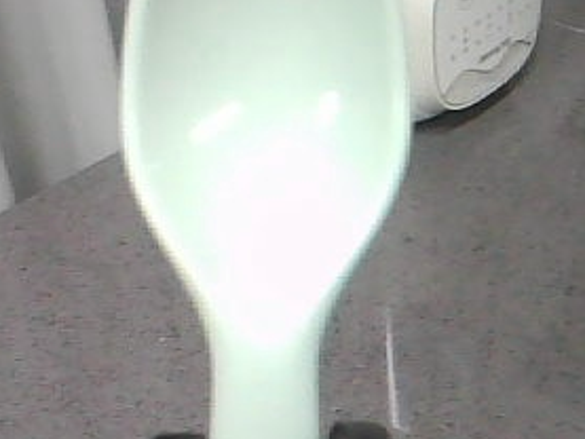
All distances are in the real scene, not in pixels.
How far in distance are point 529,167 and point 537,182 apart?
0.072 ft

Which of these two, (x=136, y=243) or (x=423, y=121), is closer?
(x=136, y=243)

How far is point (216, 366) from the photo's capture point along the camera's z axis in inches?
5.01

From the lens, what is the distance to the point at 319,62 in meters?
0.17

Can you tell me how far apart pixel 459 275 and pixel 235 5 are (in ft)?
1.83

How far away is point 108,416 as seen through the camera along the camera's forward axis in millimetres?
628

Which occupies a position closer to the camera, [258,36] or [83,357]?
[258,36]

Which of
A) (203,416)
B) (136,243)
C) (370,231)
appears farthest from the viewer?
(136,243)

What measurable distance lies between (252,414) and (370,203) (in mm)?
50

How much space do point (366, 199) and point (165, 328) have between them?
0.55 metres

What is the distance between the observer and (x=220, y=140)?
0.17 m

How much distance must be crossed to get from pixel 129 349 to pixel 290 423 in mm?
576

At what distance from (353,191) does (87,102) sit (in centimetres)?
74.4

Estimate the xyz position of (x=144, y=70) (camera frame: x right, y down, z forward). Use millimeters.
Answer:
(-22, -22, 156)

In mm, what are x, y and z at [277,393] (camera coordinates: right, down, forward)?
(-2, 20, 118)

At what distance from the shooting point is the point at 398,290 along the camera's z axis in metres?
0.70

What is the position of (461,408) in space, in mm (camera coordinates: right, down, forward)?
(98, 110, 609)

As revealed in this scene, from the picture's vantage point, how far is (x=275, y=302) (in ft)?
0.46

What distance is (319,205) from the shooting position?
0.16 metres

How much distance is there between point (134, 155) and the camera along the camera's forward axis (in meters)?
0.15

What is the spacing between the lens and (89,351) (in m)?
0.68

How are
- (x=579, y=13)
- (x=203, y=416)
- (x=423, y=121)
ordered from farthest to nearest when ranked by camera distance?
(x=579, y=13) > (x=423, y=121) > (x=203, y=416)
